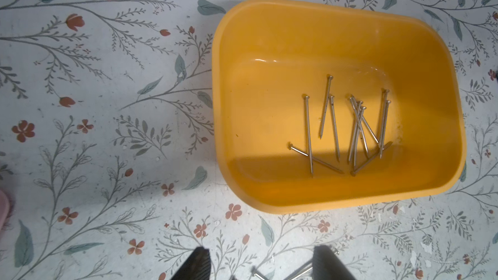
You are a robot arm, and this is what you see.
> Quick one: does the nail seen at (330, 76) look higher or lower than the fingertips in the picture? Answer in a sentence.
The nail seen at (330, 76) is higher in the picture.
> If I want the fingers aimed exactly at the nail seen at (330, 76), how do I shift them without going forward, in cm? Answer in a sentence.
To aim the arm at the nail seen at (330, 76), jog it 8.8 cm to the right and 5.8 cm up.
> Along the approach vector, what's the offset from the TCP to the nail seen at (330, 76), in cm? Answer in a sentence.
Only counting the approach direction, the nail seen at (330, 76) is forward of the fingertip plane by 17.9 cm.
